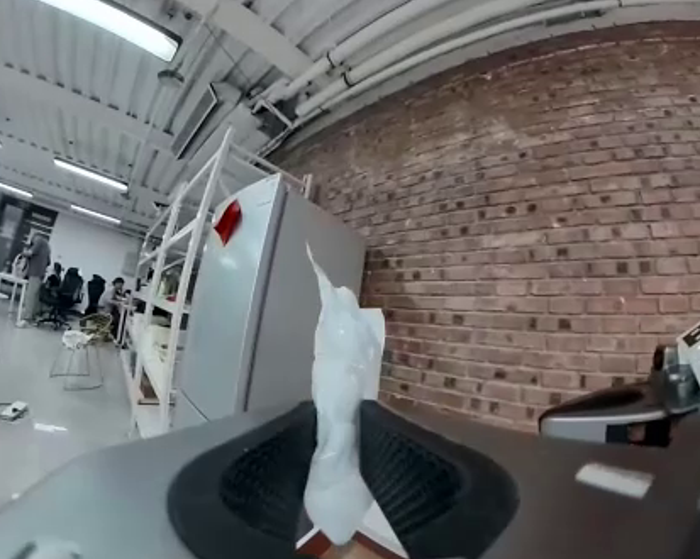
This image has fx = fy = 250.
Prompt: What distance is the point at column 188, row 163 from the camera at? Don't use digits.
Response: two hundred sixty-one centimetres

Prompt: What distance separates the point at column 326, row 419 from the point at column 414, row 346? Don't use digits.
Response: ninety-eight centimetres

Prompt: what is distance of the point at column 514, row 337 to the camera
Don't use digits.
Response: seventy-nine centimetres

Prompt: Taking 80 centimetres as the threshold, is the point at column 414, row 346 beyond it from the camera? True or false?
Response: true

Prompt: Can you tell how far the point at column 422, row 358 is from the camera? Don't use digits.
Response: ninety-eight centimetres

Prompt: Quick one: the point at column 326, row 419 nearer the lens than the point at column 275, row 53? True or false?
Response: true

